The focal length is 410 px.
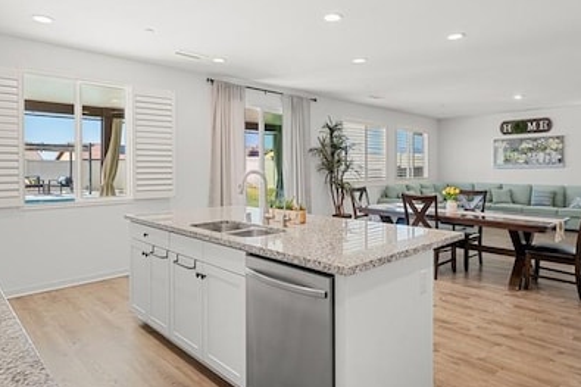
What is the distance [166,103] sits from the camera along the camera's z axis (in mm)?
5162

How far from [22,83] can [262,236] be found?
325cm

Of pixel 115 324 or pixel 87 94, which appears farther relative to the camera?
pixel 87 94

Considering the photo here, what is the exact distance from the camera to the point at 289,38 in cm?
406

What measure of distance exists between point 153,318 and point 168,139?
8.67ft

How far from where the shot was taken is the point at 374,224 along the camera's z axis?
281 cm

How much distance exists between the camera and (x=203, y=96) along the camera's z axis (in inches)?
220

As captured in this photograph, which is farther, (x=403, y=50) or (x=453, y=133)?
(x=453, y=133)

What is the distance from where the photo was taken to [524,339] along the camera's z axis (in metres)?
3.17

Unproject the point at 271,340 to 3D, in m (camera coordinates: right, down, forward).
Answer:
(-0.10, 0.72, 2.11)

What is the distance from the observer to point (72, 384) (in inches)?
102

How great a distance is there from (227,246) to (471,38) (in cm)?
331

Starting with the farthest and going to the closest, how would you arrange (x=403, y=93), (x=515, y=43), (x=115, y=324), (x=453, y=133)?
(x=453, y=133) → (x=403, y=93) → (x=515, y=43) → (x=115, y=324)

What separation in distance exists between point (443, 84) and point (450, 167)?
4.81 metres

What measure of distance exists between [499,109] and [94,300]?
28.6ft

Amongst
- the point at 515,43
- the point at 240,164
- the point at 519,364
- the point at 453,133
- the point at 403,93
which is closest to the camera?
the point at 519,364

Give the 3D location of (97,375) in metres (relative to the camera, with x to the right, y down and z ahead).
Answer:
(-1.21, 1.14, 2.69)

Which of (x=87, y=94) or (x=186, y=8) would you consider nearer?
(x=186, y=8)

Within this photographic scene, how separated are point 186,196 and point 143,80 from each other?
61.5 inches

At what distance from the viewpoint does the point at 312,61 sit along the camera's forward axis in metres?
4.93

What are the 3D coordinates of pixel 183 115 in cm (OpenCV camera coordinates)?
(-141, -104, 539)

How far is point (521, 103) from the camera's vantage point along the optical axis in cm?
824

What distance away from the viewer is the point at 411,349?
7.07 ft
